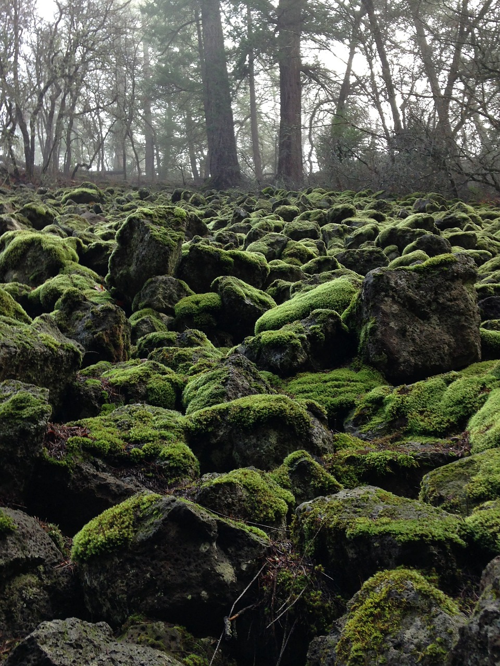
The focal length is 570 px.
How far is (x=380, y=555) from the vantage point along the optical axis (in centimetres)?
246

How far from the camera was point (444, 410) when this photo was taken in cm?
448

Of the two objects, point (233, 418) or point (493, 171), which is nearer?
point (233, 418)

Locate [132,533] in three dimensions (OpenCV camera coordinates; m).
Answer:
(-0.54, 0.93, 2.65)

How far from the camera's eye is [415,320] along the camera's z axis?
17.5ft

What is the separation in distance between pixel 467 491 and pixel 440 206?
11.3 m

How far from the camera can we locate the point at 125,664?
2.04 meters

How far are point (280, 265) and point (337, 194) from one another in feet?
28.3

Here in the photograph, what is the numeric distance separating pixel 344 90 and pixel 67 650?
22.9 m

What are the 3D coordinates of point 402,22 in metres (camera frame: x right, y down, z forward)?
(5.46, -11.13, 20.53)

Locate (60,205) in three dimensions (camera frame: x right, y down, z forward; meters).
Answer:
(-5.50, -3.72, 16.66)

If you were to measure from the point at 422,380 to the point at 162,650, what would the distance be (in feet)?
11.2

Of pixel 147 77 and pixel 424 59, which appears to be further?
pixel 147 77

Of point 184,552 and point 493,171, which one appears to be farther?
point 493,171

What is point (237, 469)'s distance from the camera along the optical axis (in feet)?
12.2

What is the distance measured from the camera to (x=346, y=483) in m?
3.61

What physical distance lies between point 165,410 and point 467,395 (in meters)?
2.36

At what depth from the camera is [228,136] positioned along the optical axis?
2303 centimetres

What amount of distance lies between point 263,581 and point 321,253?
7.96 meters

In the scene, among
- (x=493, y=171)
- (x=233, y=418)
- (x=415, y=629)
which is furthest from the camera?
(x=493, y=171)

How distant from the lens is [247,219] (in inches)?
502

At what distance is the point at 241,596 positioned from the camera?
253cm

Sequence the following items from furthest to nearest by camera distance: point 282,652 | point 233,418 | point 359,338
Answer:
point 359,338 → point 233,418 → point 282,652
